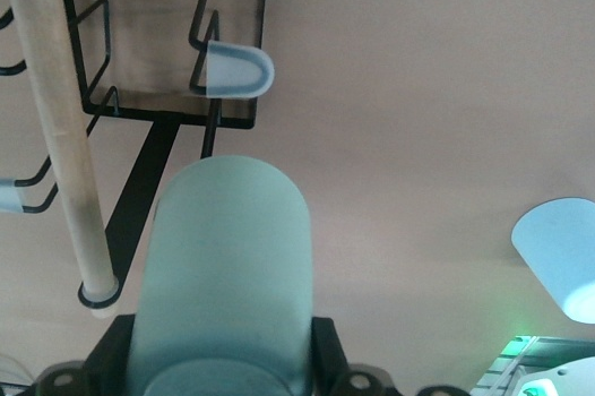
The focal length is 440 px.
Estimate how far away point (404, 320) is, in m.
0.50
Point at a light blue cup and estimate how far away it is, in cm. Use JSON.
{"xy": [220, 362], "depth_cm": 11.9}
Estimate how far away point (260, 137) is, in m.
0.35
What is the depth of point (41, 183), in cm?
20.7
